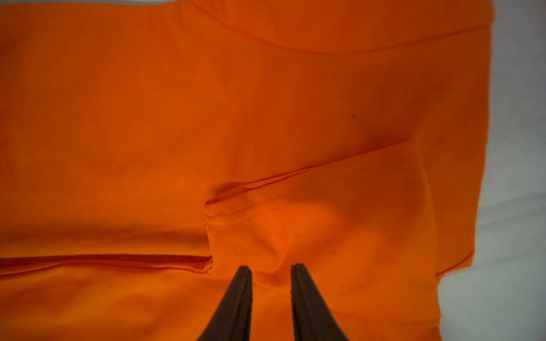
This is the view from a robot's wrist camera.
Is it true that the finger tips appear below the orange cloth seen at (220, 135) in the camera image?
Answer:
Yes.
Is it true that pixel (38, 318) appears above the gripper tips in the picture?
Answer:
No.
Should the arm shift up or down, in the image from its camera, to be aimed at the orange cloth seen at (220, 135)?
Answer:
Nudge it up.
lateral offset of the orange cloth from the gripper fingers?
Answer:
3.5 cm to the left, roughly.
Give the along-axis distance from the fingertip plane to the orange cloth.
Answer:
Still 6.5 cm.
